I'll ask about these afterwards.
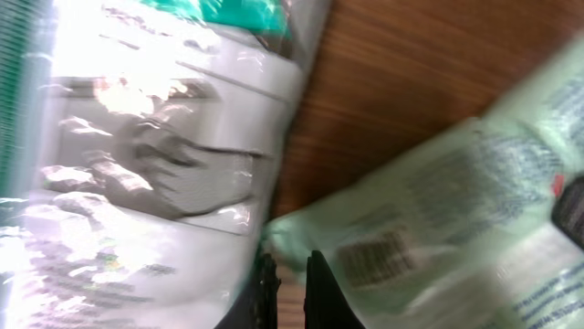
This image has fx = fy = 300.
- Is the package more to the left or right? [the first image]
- left
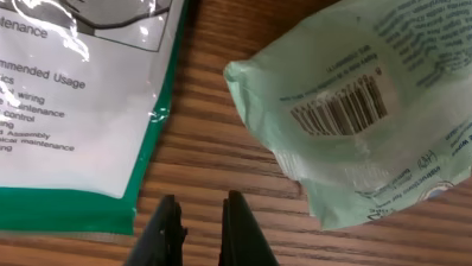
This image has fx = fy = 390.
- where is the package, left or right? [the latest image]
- right
